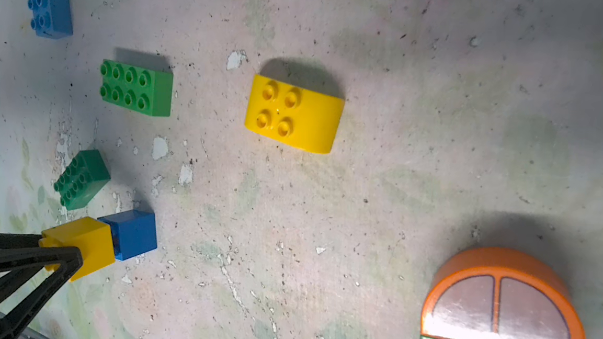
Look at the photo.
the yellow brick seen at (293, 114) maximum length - 58 mm
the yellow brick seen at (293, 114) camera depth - 211 mm
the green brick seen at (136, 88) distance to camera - 282 mm
